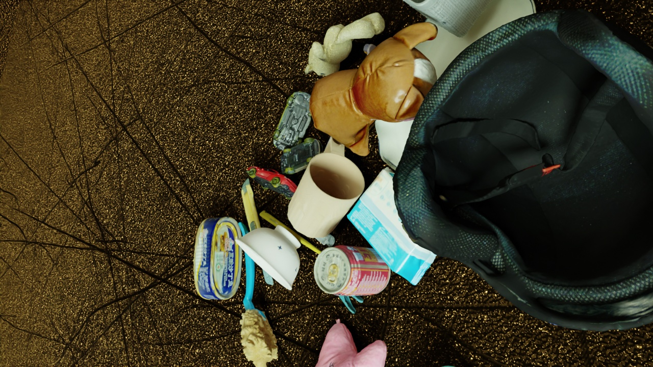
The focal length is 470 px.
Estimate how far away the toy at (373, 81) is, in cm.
59.5
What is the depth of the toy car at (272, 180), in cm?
79.9
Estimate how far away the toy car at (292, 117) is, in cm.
79.1
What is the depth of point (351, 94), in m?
0.725
